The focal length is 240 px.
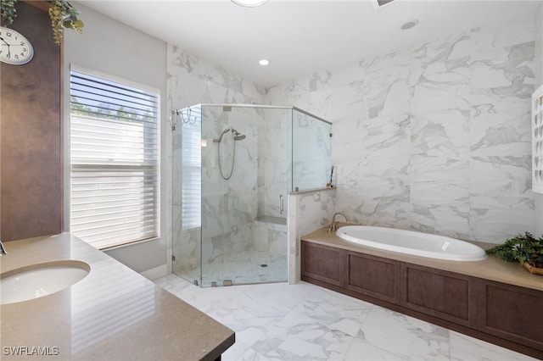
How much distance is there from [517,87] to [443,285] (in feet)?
6.93

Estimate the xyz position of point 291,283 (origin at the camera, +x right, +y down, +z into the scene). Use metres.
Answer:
(0.22, 1.16, 2.66)

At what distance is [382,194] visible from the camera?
313 centimetres

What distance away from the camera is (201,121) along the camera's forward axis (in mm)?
2723

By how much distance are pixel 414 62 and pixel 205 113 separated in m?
2.59

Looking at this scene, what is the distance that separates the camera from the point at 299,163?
10.1ft

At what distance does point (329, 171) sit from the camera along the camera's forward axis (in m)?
3.53

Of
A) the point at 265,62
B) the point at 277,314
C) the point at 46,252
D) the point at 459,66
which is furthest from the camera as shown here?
the point at 265,62

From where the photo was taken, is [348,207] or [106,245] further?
[348,207]

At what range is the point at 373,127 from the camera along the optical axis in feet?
10.4

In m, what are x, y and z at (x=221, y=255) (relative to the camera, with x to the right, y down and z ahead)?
(-0.62, 0.94, 2.96)

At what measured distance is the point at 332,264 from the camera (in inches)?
99.1

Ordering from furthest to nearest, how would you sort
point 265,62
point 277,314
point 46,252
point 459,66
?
point 265,62, point 459,66, point 277,314, point 46,252

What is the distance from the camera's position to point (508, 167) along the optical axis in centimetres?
241

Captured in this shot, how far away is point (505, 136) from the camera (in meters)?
2.41

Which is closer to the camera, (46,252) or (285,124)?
(46,252)

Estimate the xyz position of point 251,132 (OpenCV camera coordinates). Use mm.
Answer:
(-261, -626, 3086)

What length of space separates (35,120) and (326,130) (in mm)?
3112

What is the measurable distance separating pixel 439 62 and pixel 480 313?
258 centimetres

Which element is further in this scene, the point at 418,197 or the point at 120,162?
the point at 418,197

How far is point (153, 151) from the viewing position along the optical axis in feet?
8.90

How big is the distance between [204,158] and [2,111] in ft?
5.19

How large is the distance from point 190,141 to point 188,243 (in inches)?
48.7
